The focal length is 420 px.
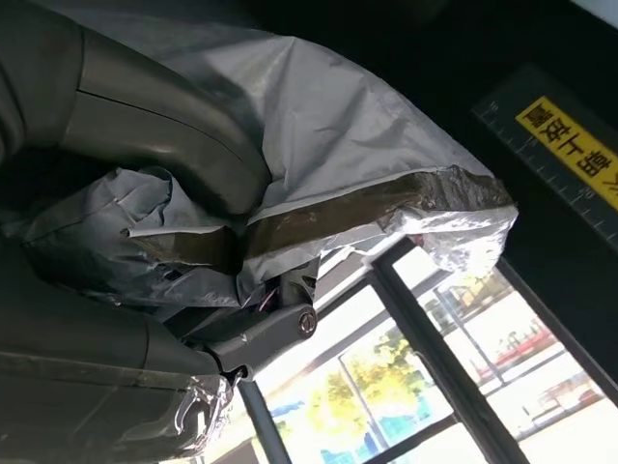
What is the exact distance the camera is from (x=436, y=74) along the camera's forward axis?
314mm

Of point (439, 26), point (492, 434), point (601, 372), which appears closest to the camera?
point (601, 372)

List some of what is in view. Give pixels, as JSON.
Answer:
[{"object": "crumpled parcel", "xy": [328, 193]}]

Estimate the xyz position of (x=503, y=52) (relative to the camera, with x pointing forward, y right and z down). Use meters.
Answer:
(0.292, 0.130, -0.121)

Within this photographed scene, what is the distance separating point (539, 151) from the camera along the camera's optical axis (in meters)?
0.27

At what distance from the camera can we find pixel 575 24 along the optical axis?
0.893 ft

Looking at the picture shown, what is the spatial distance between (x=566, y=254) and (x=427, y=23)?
19.8 centimetres

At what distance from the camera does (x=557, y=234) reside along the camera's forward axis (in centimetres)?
25.3

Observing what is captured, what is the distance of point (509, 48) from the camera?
29.0 cm

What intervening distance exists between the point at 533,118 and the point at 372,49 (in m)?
0.13

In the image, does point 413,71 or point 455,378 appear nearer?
point 413,71

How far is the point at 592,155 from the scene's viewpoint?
0.25 metres

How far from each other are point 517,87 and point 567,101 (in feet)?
0.10

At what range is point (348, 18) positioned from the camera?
0.960 ft

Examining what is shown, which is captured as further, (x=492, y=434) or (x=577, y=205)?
(x=492, y=434)

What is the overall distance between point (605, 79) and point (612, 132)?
0.03 meters

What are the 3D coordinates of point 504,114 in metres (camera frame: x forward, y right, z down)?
(0.283, 0.127, -0.077)

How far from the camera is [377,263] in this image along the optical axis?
7.105 feet
